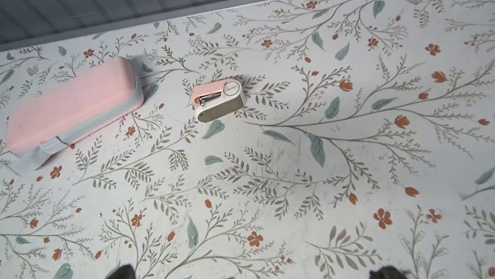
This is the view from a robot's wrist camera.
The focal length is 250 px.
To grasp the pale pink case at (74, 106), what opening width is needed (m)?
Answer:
0.072 m.
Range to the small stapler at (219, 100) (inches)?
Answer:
11.6 in.
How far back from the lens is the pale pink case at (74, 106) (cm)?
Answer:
30.6 cm.
